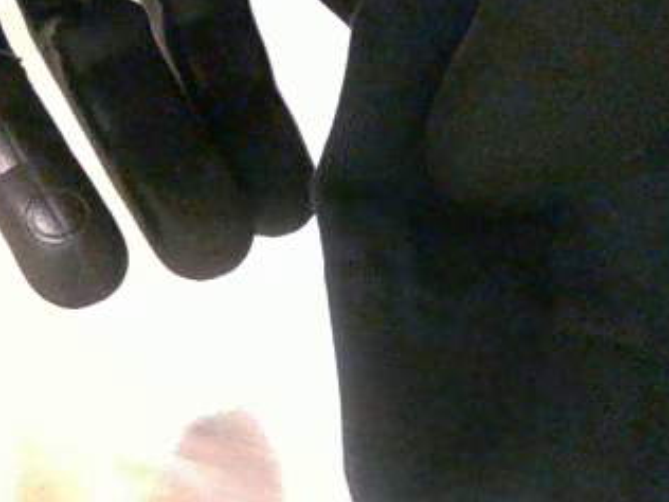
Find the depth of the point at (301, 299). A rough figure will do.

The point at (301, 299) sits about 53 cm away.

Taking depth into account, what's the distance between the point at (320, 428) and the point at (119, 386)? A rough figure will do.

30 cm or so.

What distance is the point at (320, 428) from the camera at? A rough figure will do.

Roughly 39 cm.

